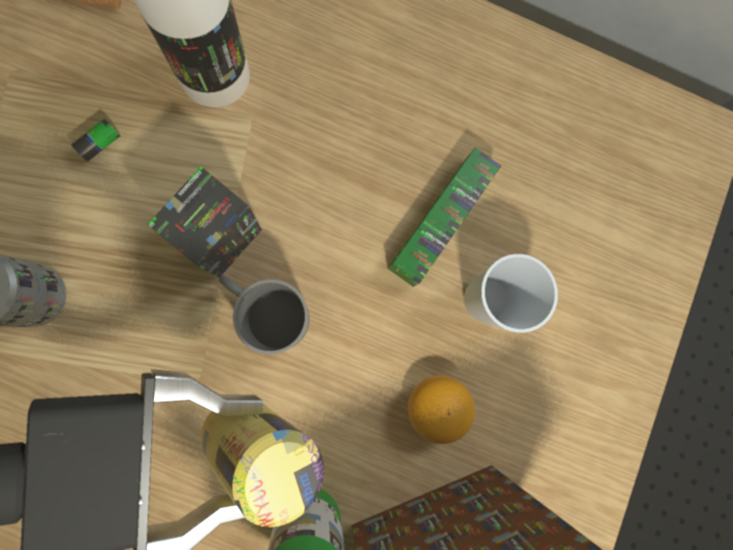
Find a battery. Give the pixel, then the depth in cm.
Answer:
[95,139], 61.5 cm

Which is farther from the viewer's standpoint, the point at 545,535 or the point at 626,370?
the point at 626,370

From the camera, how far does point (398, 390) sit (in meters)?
0.64

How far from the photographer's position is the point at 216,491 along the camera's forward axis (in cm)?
60.8

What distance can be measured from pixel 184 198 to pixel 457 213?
30.8 cm

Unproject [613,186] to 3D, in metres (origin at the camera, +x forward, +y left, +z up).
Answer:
(0.695, -0.328, 0.117)

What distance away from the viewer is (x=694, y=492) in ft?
4.43

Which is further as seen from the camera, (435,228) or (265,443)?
(435,228)

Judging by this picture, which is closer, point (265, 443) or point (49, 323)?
point (265, 443)

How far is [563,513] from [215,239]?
1.720 ft

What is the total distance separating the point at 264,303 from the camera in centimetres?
63.2

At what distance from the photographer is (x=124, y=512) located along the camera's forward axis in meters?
0.32

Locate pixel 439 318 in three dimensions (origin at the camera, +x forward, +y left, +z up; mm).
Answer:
(654, -91, -54)

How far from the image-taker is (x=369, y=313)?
64.7 cm

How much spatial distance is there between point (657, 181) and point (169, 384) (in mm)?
662

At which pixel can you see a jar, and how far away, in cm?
(263,465), 31.9 cm

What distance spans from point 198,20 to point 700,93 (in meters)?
0.76

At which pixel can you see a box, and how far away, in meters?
[444,217], 0.623 meters

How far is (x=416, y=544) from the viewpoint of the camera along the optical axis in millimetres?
505

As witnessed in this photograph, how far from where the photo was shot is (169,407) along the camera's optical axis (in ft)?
2.01

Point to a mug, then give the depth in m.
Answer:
(268, 315), 0.631 m
